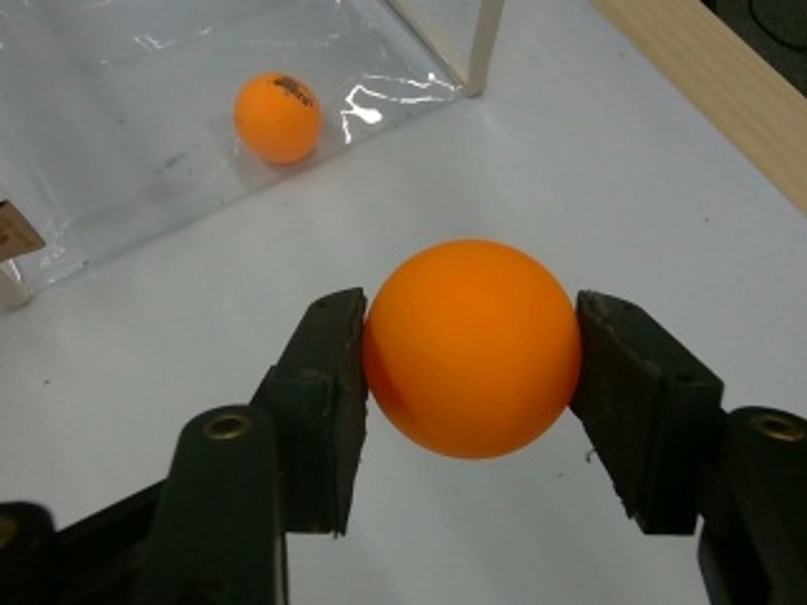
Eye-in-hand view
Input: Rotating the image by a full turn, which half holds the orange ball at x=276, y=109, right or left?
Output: left
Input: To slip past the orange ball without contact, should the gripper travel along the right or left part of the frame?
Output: right
